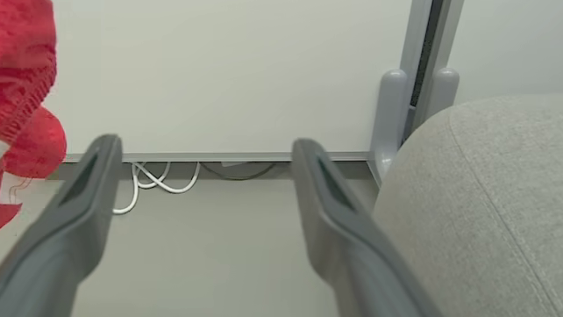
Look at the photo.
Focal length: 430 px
Operator: Which one's further back, the spot at pixel (360,289) or the spot at pixel (259,104)?
Robot: The spot at pixel (259,104), I'd say.
Operator: Depth to the spot at pixel (62,290), please.
Robot: It's about 7.0 centimeters away.
Operator: Depth to the spot at pixel (85,3), please.
Robot: Depth: 60.4 centimeters.
Operator: Could you estimate how far the spot at pixel (270,10) is from the camera?
Robot: Maybe 64.0 centimeters.
Operator: What is the direct line distance between the spot at pixel (62,290) and the spot at pixel (360,289)?
Robot: About 5.0 centimeters.
